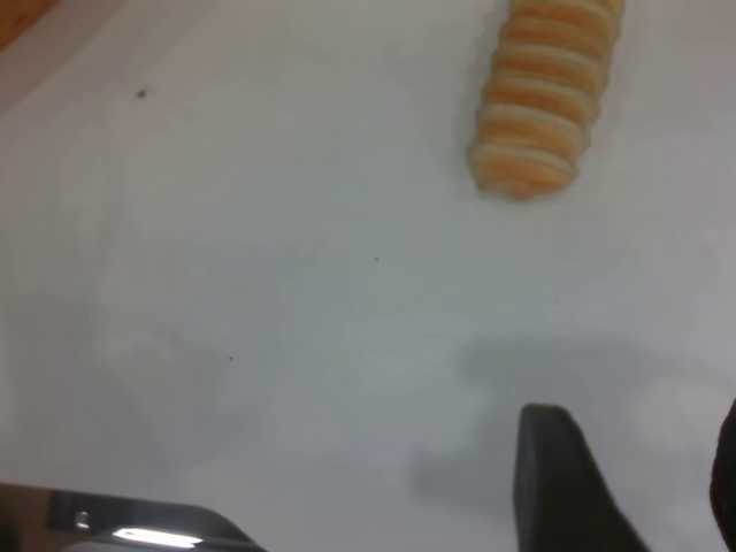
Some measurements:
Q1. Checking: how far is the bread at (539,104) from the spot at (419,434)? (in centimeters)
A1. 19.4 cm

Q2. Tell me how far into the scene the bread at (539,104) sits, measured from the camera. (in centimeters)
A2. 37.5 cm

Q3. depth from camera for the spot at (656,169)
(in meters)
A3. 0.406 m

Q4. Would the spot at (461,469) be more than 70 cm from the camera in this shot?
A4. no

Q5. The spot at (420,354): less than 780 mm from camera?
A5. yes

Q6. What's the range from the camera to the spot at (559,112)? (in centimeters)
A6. 37.4 cm

